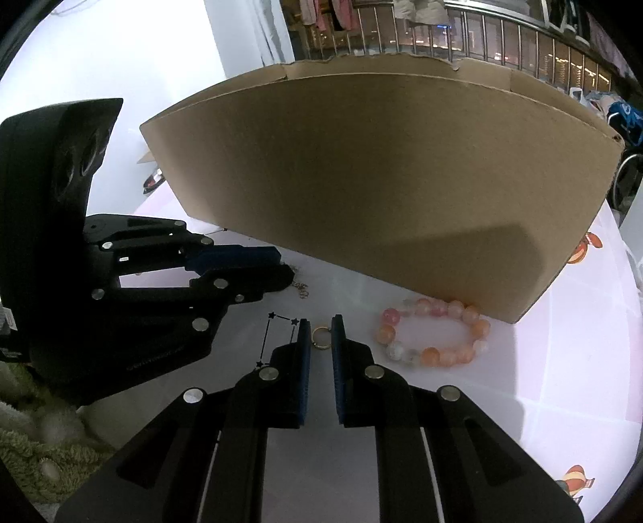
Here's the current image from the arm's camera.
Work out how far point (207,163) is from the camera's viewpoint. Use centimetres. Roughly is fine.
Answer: 14 centimetres
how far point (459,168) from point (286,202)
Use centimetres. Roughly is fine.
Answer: 9 centimetres
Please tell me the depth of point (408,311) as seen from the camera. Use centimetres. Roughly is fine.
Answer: 13 centimetres
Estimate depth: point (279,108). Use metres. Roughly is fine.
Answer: 0.08 metres
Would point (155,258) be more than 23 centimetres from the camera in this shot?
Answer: No
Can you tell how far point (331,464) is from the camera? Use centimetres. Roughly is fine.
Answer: 9 centimetres
